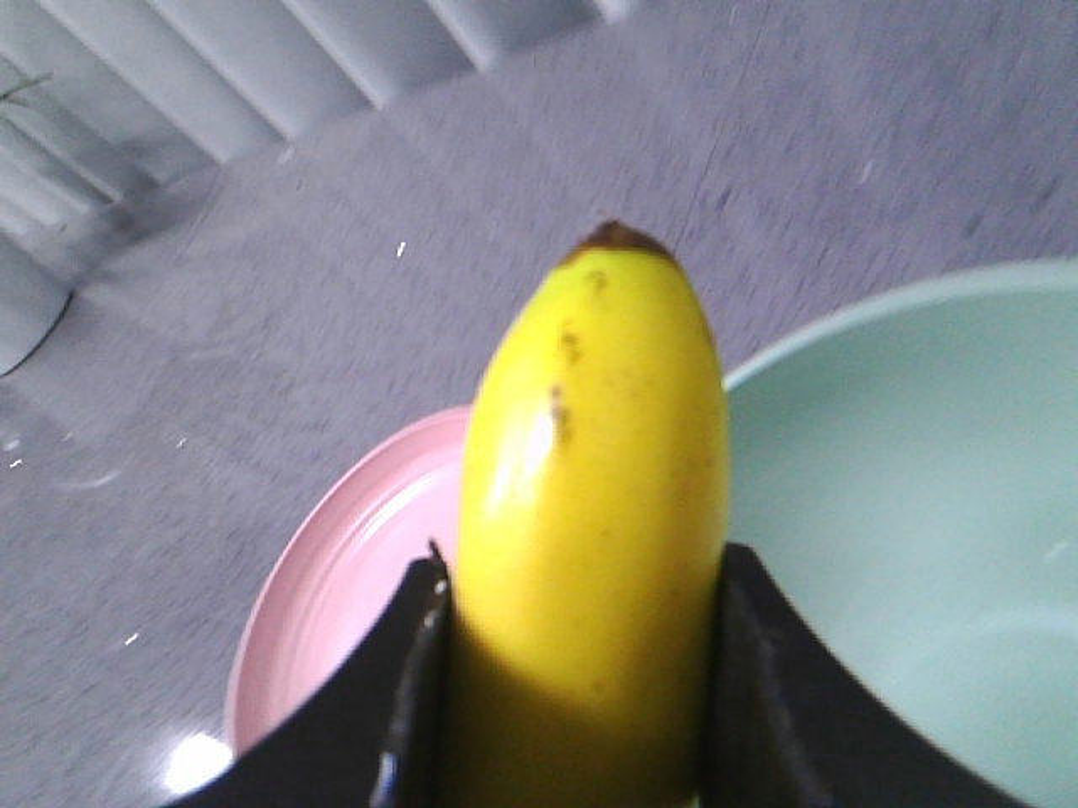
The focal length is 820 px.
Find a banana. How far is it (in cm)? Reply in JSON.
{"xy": [597, 455], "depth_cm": 8.8}
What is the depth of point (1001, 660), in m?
0.223
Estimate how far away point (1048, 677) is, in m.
0.215
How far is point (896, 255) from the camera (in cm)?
33.8
